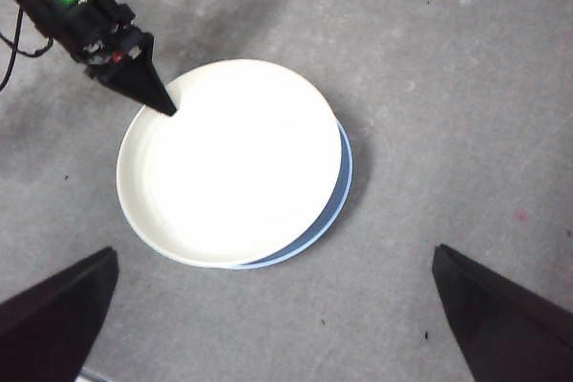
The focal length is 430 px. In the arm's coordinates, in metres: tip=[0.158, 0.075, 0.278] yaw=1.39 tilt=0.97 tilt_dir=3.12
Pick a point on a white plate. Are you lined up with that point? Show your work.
White plate: pixel (223, 180)
Going straight down, the gripper lands at: (346, 374)
Gap right in the picture ~ -0.101 m
Gap up in the picture ~ 0.163 m
Picture right, in the arm's axes = (cos(yaw), sin(yaw)) = (cos(1.39), sin(1.39)) = (0.180, 0.984)
Picture up, in the arm's axes = (-sin(yaw), cos(yaw)) = (-0.984, 0.180)
Move = gap right * picture right + gap up * picture up = -0.101 * (0.180, 0.984) + 0.163 * (-0.984, 0.180) = (-0.179, -0.070) m
Target = tip + move = (0.158, 0.075) + (-0.179, -0.070) = (-0.021, 0.005) m
Length of the move = sqrt((-0.179)**2 + (-0.070)**2) = 0.192 m
Lined up (within 0.02 m)? 0.192 >= 0.02, so no
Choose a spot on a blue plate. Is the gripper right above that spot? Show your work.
Blue plate: pixel (334, 205)
Going straight down, the gripper lands at: (346, 374)
Gap right in the picture ~ 0.003 m
Gap up in the picture ~ 0.130 m
Picture right, in the arm's axes = (cos(yaw), sin(yaw)) = (cos(1.39), sin(1.39)) = (0.180, 0.984)
Picture up, in the arm's axes = (-sin(yaw), cos(yaw)) = (-0.984, 0.180)
Move = gap right * picture right + gap up * picture up = 0.003 * (0.180, 0.984) + 0.130 * (-0.984, 0.180) = (-0.127, 0.026) m
Target = tip + move = (0.158, 0.075) + (-0.127, 0.026) = (0.031, 0.101) m
Length of the move = sqrt((-0.127)**2 + 0.026**2) = 0.130 m
Lined up (within 0.02 m)? 0.130 >= 0.02, so no
